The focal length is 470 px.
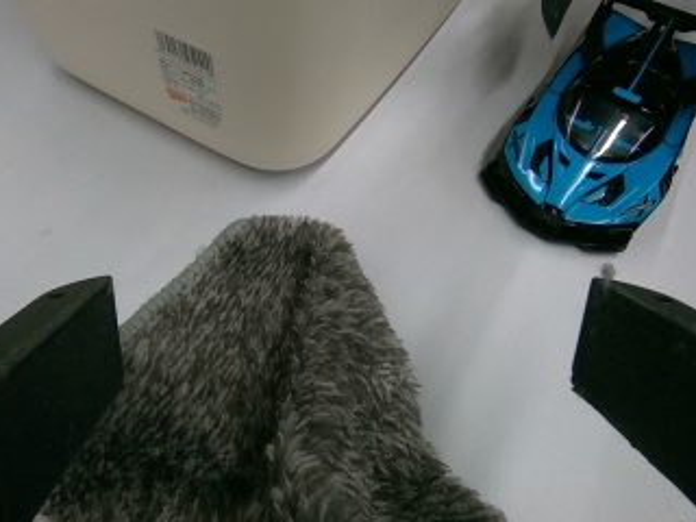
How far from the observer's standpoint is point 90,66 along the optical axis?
0.201 metres

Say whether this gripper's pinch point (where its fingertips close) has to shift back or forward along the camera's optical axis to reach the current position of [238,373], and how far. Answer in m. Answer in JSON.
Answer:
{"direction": "forward", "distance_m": 0.030}

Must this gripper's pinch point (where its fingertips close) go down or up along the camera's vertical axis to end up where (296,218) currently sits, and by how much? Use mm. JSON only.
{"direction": "up", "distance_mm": 22}

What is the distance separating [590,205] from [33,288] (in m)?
0.224

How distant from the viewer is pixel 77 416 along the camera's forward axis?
0.242ft

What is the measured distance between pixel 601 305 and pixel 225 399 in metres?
0.098

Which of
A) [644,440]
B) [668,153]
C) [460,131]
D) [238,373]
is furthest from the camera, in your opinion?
[460,131]

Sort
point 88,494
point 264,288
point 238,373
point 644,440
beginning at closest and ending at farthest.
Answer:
point 644,440, point 88,494, point 238,373, point 264,288

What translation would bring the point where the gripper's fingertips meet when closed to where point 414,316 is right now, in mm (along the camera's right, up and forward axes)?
(25, -15, 72)

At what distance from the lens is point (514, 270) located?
0.201 meters

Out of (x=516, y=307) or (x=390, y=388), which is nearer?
(x=390, y=388)

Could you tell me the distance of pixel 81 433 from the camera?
2.96 inches

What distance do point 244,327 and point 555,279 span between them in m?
0.128

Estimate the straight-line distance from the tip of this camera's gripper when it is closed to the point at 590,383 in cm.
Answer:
5.2

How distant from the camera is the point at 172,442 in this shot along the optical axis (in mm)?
122

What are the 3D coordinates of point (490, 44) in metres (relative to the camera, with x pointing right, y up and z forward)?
(0.082, 0.126, 0.281)

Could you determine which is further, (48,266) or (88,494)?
(48,266)

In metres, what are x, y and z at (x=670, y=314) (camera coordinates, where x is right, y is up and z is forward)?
(0.050, -0.008, 0.078)

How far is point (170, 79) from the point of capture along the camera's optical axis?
0.176 metres

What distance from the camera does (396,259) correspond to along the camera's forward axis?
19.7 centimetres

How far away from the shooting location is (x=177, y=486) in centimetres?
12.0

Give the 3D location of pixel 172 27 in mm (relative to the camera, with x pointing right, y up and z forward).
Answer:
(-59, 79, 152)

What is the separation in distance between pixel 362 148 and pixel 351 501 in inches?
6.76

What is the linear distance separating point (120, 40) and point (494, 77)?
19.2 centimetres

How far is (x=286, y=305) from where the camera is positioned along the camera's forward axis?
0.523ft

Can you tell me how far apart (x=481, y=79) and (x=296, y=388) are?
0.218 meters

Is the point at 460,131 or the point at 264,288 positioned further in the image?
the point at 460,131
